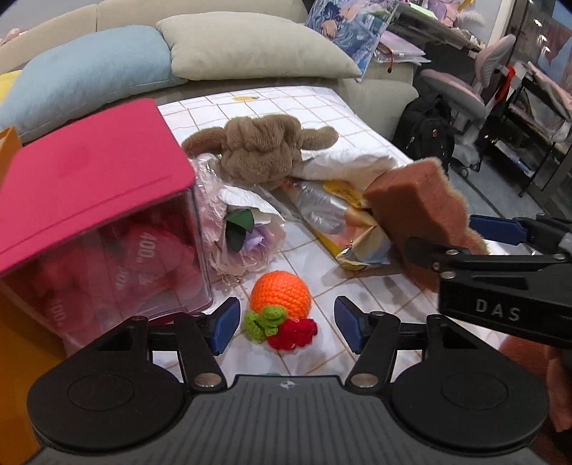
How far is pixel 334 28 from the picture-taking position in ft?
2.014

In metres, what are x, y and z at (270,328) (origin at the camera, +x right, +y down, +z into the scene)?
(-0.010, 0.055, 0.158)

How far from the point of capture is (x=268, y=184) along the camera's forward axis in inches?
7.42

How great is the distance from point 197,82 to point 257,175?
0.409m

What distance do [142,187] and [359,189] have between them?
0.169m

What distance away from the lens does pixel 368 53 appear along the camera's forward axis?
613mm

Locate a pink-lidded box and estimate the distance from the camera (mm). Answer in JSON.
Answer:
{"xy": [89, 186], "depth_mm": 95}

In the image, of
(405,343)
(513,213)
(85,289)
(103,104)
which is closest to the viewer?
(405,343)

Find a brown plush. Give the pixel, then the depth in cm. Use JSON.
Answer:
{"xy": [257, 150], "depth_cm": 17.6}

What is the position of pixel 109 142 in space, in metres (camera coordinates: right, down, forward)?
(-0.097, -0.053, 0.115)

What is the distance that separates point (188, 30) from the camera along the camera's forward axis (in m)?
0.414

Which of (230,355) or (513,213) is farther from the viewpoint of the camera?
(513,213)

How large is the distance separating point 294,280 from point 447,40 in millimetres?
1671

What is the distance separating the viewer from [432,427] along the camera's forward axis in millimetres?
39

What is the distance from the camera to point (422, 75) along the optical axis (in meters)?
1.058

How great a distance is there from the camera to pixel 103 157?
0.355ft

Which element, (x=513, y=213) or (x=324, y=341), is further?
(x=513, y=213)

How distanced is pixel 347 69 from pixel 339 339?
0.613 meters

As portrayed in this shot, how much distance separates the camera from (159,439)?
0.124ft
